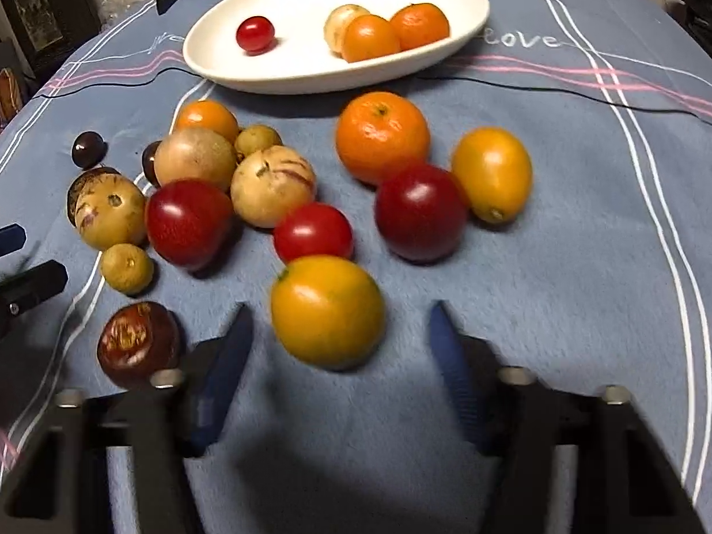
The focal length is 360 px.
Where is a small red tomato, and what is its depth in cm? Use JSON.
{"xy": [314, 228], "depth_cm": 13.2}
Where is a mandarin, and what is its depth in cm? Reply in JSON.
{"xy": [381, 132], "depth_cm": 14.9}
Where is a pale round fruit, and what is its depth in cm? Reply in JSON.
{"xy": [125, 264], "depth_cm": 14.5}
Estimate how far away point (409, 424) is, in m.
0.107
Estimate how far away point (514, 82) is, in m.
0.201
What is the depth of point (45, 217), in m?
0.204
